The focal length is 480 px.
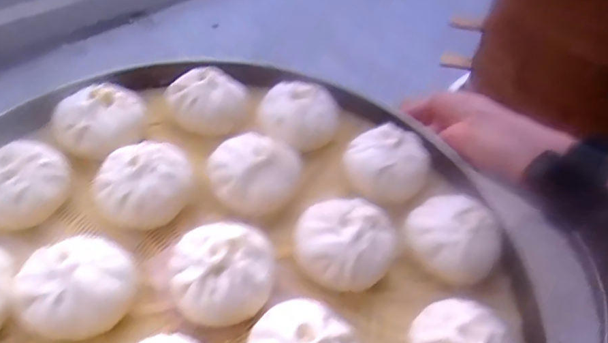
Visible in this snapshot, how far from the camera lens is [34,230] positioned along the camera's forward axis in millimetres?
392

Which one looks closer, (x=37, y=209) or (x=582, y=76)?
(x=37, y=209)

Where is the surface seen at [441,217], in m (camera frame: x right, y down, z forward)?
(0.110, 0.037, 0.388)

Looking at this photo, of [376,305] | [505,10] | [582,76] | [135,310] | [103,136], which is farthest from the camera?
[505,10]

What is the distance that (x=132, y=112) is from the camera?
1.414 feet

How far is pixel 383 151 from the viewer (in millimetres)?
420

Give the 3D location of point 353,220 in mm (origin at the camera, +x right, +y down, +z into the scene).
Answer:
(38, 38, 373)

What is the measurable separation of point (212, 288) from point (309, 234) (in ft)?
0.278

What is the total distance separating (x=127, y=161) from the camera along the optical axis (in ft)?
1.250

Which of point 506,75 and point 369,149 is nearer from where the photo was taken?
point 369,149

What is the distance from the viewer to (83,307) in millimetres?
313

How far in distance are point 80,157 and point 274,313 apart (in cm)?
23.0

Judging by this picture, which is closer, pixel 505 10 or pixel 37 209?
pixel 37 209

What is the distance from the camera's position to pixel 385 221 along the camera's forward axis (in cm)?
38.9

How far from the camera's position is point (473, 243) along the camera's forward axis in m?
0.375

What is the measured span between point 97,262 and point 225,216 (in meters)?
0.112

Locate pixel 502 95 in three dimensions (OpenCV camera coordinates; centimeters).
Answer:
(38.2, -14.7, 93.7)

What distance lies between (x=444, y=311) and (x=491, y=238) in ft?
0.255

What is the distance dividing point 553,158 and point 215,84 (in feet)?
0.963

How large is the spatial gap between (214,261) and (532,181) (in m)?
0.245

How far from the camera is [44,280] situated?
31.0 cm

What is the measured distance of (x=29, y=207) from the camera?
1.215 ft

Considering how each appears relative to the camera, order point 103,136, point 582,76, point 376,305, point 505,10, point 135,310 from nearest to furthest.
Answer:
1. point 135,310
2. point 376,305
3. point 103,136
4. point 582,76
5. point 505,10
